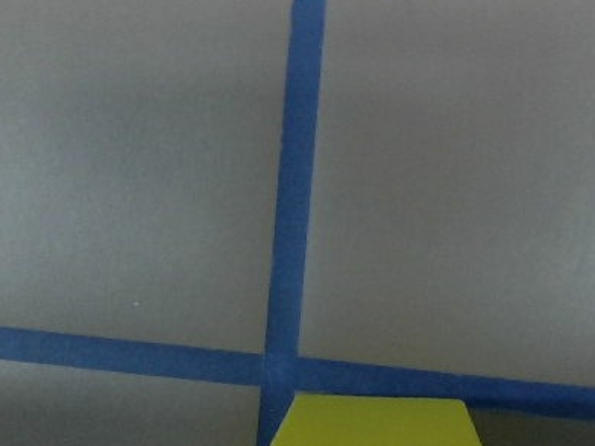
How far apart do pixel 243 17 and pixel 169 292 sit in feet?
0.271

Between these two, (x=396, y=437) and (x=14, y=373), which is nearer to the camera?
(x=396, y=437)

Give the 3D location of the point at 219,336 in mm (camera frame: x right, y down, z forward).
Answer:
(-23, 34, 210)

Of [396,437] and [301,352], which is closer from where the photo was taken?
[396,437]

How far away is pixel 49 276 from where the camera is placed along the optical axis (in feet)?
0.711

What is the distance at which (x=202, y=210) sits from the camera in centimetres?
21.0

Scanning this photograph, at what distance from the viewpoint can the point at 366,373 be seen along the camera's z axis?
20.3cm

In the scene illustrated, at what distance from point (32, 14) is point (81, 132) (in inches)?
1.44

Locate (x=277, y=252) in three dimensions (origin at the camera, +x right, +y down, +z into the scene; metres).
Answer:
(-0.006, 0.009, 0.207)

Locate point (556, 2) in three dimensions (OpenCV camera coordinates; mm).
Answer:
(73, -62, 196)

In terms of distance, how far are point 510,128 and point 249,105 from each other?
0.247ft

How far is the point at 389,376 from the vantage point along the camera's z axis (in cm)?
20.2

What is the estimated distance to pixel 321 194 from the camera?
206 millimetres

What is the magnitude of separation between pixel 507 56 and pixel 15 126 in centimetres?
14.5

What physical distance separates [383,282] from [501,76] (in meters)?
0.068

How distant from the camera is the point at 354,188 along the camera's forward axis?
204 millimetres

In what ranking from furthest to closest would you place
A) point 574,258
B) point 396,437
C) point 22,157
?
point 22,157 → point 574,258 → point 396,437

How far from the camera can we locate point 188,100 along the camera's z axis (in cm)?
21.1

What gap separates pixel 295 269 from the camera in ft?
0.677

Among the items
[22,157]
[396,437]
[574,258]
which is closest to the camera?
[396,437]

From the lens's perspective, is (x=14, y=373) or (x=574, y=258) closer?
(x=574, y=258)

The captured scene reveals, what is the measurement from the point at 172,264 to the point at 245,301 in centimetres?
2.4

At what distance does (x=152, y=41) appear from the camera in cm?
21.2
